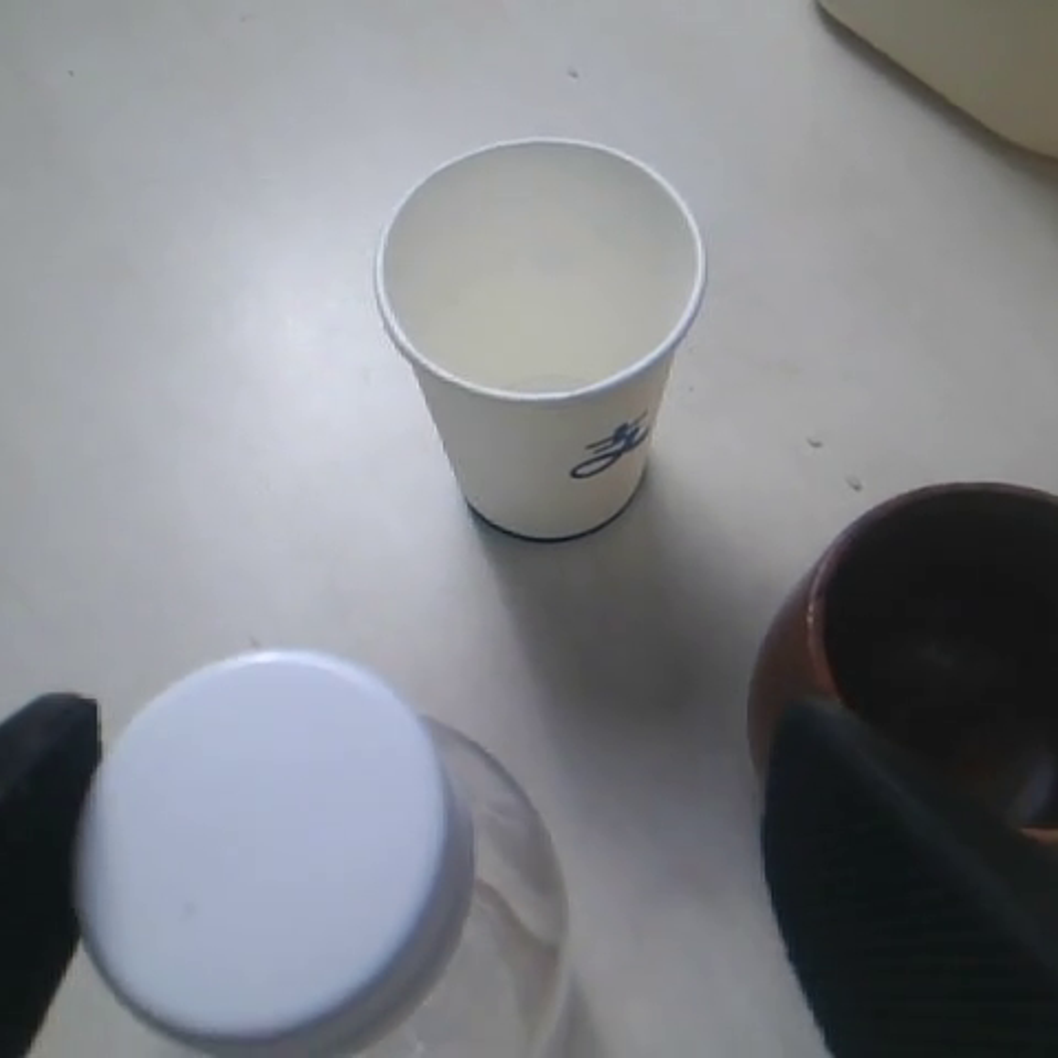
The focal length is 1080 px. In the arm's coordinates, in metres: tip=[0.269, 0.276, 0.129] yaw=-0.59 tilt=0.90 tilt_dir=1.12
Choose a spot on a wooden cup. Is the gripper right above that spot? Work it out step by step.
Wooden cup: at (977, 638)
Where the gripper would land: (440, 771)
Error right in the picture ≈ 0.098 m
Error up in the picture ≈ 0.057 m
Picture right, in the arm's axes = (cos(yaw), sin(yaw)) = (cos(-0.59), sin(-0.59)) = (0.831, -0.556)
Picture up, in the arm's axes = (-sin(yaw), cos(yaw)) = (0.556, 0.831)
Move = error right × picture right + error up × picture up = 0.098 × (0.831, -0.556) + 0.057 × (0.556, 0.831) = (0.113, -0.007) m
Target = tip + move = (0.269, 0.276) + (0.113, -0.007) = (0.382, 0.269) m
Distance to move = √(0.113² + (-0.007)²) = 0.113 m
Lined up (within 0.02 m)? 0.113 ≥ 0.02, so no
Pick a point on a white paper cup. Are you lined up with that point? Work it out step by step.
White paper cup: at (543, 329)
Where the gripper would land: (440, 771)
Error right in the picture ≈ 0.009 m
Error up in the picture ≈ 0.161 m
Picture right, in the arm's axes = (cos(yaw), sin(yaw)) = (cos(-0.59), sin(-0.59)) = (0.831, -0.556)
Picture up, in the arm's axes = (-sin(yaw), cos(yaw)) = (0.556, 0.831)
Move = error right × picture right + error up × picture up = 0.009 × (0.831, -0.556) + 0.161 × (0.556, 0.831) = (0.097, 0.129) m
Target = tip + move = (0.269, 0.276) + (0.097, 0.129) = (0.366, 0.405) m
Distance to move = √(0.097² + 0.129²) = 0.161 m
Lined up (within 0.02 m)? 0.161 ≥ 0.02, so no
